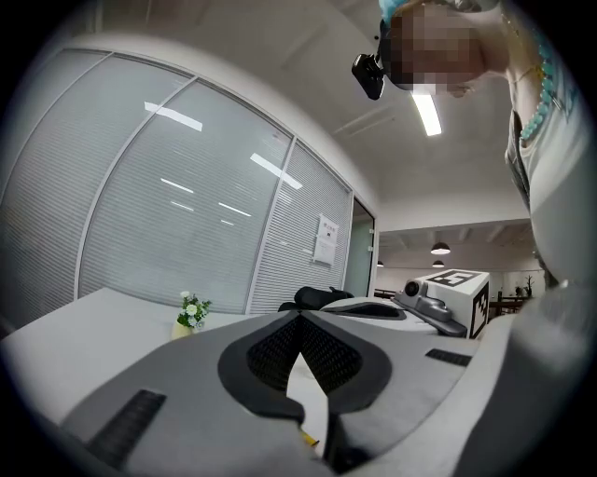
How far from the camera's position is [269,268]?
1040 millimetres

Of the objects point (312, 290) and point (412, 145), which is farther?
point (412, 145)

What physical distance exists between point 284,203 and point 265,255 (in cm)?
47.2

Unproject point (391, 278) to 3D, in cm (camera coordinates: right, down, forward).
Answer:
(334.4, 139.0, 454.7)

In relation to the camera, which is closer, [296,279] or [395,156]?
[296,279]

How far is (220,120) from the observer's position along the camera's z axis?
2.652 feet

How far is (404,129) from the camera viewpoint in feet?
5.469

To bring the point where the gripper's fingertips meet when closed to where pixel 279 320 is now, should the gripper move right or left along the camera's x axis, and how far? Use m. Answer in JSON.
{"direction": "left", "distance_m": 0.023}

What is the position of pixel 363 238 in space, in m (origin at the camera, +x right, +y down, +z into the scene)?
(1.204, -0.027, 2.546)

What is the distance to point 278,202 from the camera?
1129 mm

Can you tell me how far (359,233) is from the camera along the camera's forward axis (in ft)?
8.607

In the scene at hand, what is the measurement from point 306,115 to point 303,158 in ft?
2.481

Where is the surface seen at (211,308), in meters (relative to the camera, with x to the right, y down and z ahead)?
(-0.561, 0.434, 0.750)

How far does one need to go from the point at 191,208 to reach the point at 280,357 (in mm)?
949

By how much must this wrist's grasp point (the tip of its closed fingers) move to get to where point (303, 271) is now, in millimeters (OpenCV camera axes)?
(23, 233, 1152)

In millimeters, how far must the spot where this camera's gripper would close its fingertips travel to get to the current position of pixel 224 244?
886

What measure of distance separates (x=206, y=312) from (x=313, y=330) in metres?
0.573

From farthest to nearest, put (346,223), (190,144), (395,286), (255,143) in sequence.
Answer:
(395,286)
(346,223)
(255,143)
(190,144)

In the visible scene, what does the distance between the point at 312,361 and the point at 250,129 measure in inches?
56.52

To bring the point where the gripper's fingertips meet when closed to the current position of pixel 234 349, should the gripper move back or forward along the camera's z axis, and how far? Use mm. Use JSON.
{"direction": "back", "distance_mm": 56}

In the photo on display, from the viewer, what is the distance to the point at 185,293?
433 millimetres

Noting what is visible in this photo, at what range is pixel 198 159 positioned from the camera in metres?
0.733

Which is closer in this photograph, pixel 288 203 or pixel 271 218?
pixel 271 218

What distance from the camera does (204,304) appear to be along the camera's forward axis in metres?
0.488

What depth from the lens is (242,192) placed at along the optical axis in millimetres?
933

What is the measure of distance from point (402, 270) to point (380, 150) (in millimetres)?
4149

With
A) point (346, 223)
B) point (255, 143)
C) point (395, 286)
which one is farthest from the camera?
point (395, 286)
